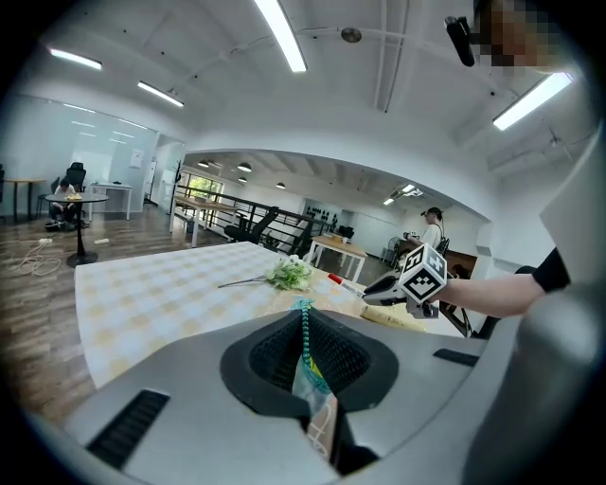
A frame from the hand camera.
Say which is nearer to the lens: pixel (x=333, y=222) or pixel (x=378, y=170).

The nearer one is pixel (x=378, y=170).

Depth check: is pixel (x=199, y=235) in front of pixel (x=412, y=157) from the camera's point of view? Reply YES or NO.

NO.

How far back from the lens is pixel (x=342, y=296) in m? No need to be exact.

Depth: 0.5 metres.

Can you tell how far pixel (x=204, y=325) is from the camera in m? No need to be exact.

Close to 0.2 metres.

